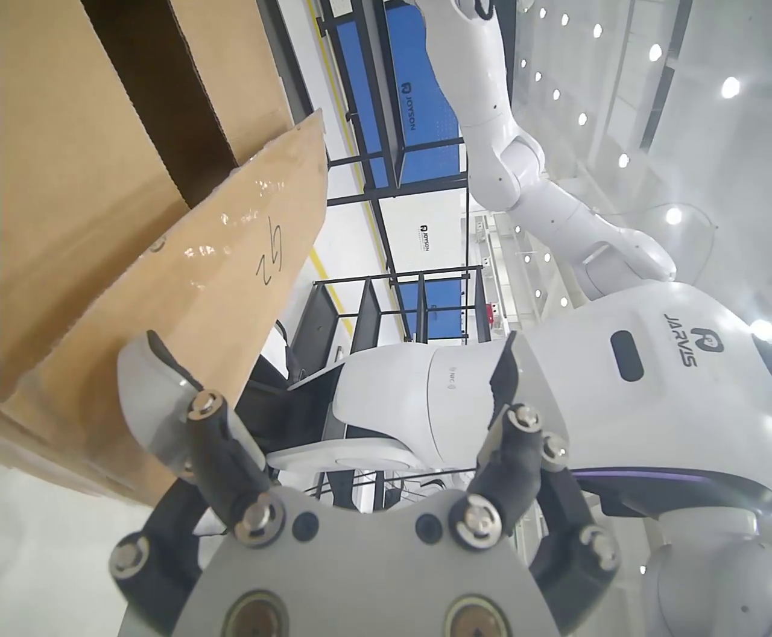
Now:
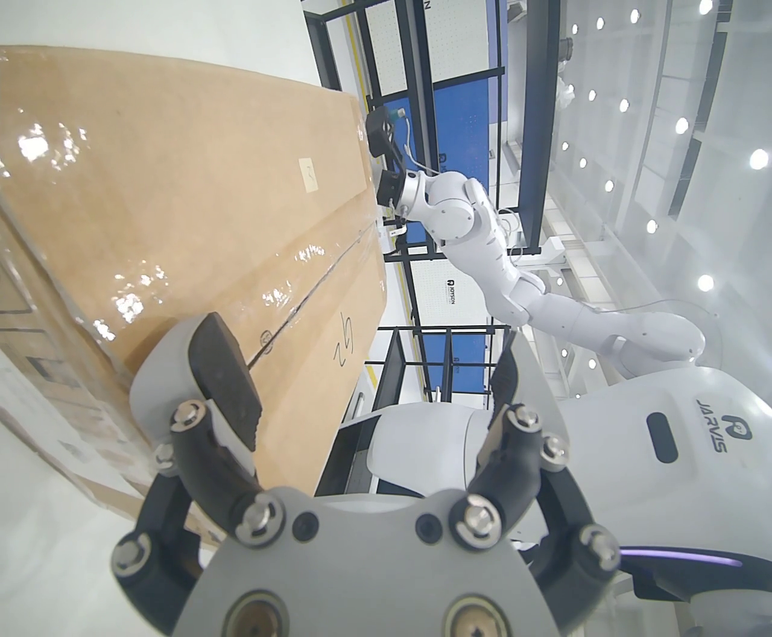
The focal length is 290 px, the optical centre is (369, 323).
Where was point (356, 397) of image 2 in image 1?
[335, 351]
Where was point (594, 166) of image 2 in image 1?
[567, 98]
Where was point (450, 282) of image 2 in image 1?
[423, 228]
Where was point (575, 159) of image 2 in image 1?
[548, 91]
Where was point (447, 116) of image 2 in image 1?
[411, 39]
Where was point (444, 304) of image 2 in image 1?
[418, 252]
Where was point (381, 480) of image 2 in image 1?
[349, 426]
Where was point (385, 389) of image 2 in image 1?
[360, 340]
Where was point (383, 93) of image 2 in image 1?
[335, 14]
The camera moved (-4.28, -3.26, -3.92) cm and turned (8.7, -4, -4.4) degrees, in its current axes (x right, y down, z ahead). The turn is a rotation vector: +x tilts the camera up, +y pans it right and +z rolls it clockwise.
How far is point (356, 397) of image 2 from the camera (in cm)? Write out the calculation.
Same point in image 1: (335, 351)
Lens distortion: small
Without the rotation = (335, 351) rotated by (-8.7, 4, 4.4) degrees = (351, 394)
Shift in x = 351 - 356 = -5 px, too small to triangulate
Estimated depth ~ 222.8 cm
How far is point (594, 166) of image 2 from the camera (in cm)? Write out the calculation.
Same point in image 1: (567, 98)
Lens distortion: too large to triangulate
Estimated depth ~ 433.2 cm
